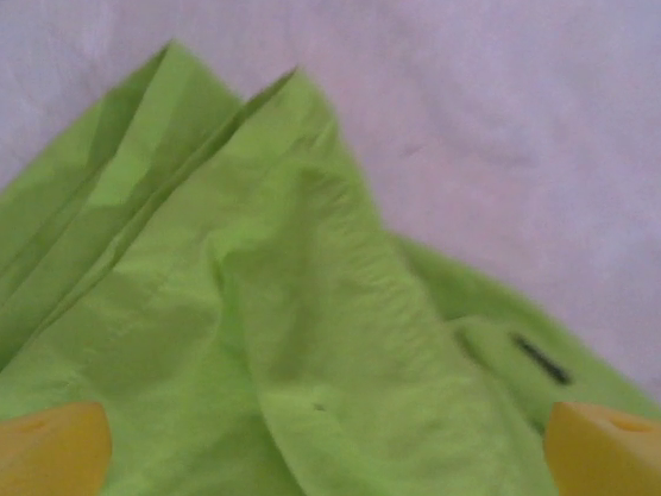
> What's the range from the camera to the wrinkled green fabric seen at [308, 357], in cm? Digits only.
17.4
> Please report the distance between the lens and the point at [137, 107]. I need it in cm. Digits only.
19.6
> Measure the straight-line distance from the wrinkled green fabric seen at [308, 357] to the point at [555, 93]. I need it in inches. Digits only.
9.2
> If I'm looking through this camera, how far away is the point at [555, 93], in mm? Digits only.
290
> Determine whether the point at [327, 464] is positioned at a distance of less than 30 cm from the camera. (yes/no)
Yes
